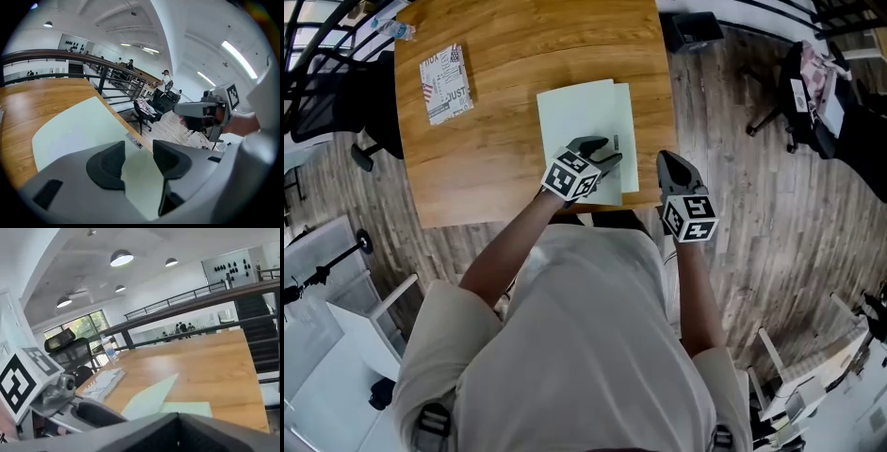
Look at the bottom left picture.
1. Estimate depth: point 120,266.
A) 4.56 m B) 6.44 m
B
2. Please tell me the depth of point 213,373 as seen from the camera.
A) 0.05 m B) 0.22 m C) 0.11 m D) 0.47 m
D
3. For point 89,412 and point 55,412, how much farther from the camera is the first?
A) 0.03 m B) 0.05 m C) 0.09 m
B
4. Find how much deeper point 196,314 is than point 63,364 in this image.
A) 4.84 m B) 9.82 m
A
